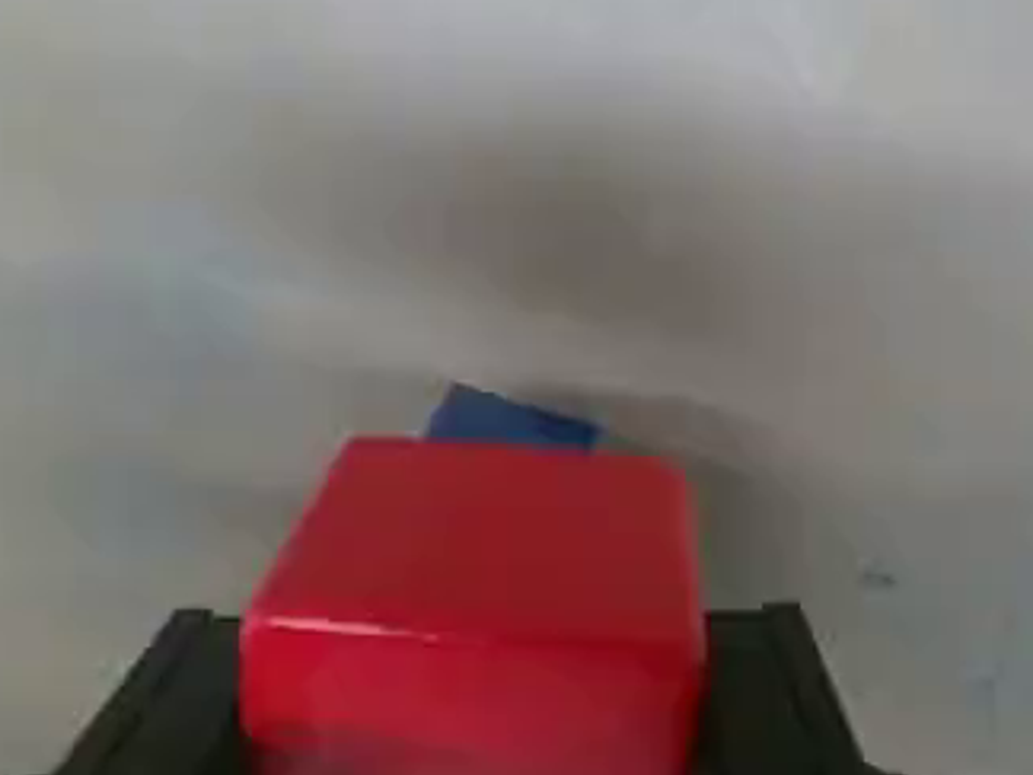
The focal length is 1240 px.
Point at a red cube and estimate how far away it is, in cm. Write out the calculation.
Position in the image: (470, 642)
Opposite edges: (243, 699), (690, 742)
Apparent size = √((690 − 243)² + (742 − 699)²) = 449 px
Actual size ≈ 4.4 cm
Distance = focal length × actual size / apparent size = 1240 × 4.4 / 449 = 12.2 cm
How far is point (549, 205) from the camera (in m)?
0.240
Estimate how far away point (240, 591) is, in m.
0.254
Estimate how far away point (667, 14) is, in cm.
23.4
